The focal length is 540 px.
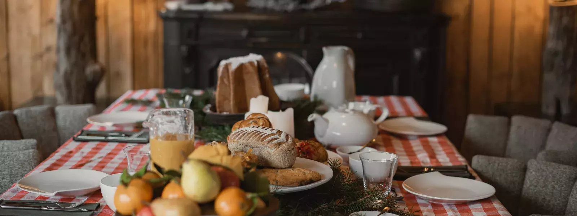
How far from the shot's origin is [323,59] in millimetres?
1983

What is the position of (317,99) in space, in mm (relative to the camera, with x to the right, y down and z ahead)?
(108, -31, 1966)

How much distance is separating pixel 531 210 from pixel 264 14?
89.9 inches

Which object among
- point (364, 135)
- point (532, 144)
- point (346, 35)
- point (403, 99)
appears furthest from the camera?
point (346, 35)

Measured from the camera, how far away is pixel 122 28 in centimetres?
383

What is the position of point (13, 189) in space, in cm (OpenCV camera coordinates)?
(-57, 17, 112)

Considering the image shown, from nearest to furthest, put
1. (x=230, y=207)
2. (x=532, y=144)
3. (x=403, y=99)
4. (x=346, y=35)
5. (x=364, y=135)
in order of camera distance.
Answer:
1. (x=230, y=207)
2. (x=364, y=135)
3. (x=532, y=144)
4. (x=403, y=99)
5. (x=346, y=35)

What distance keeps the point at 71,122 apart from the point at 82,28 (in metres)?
1.19

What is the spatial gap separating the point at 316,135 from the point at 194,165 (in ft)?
2.96

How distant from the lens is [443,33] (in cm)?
341

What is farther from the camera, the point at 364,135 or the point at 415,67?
the point at 415,67

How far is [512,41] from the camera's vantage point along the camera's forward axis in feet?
12.4

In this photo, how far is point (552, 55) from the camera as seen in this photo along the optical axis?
3.20m

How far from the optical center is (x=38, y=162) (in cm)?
138

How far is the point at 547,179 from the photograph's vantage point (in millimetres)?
1341

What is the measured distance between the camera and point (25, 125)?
1967mm

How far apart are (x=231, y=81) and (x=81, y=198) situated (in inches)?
29.6

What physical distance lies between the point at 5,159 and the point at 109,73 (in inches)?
104

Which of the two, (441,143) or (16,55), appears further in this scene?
(16,55)

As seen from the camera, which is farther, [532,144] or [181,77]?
[181,77]

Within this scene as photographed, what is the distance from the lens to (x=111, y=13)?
12.5ft

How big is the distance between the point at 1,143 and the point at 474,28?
10.5 ft

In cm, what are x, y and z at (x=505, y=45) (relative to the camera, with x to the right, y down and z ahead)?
(153, -44, 379)
